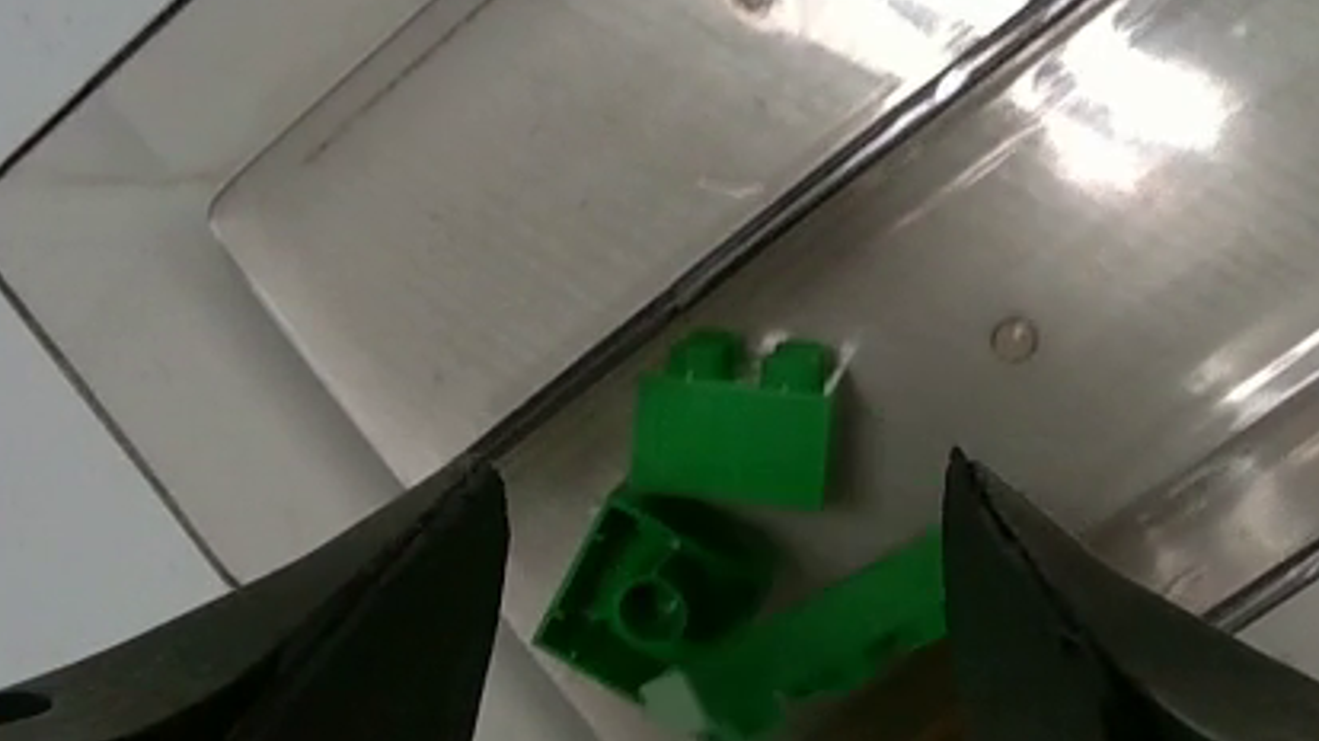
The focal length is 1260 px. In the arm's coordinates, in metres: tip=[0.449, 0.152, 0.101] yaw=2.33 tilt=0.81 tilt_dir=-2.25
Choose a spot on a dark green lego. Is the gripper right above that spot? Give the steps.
Dark green lego: at (831, 643)
Spot straight below the gripper: (776, 428)
Offset right in the picture ~ 0.009 m
Offset up in the picture ~ -0.038 m
Picture right, in the arm's axes = (cos(yaw), sin(yaw)) = (cos(2.33), sin(2.33)) = (-0.688, 0.725)
Picture up, in the arm's axes = (-sin(yaw), cos(yaw)) = (-0.725, -0.688)
Move = offset right * picture right + offset up * picture up = 0.009 * (-0.688, 0.725) + (-0.038) * (-0.725, -0.688) = (0.021, 0.033) m
Target = tip + move = (0.449, 0.152) + (0.021, 0.033) = (0.470, 0.185) m
Length of the move = sqrt(0.021**2 + 0.033**2) = 0.039 m
Lined up (within 0.02 m)? 0.039 >= 0.02, so no
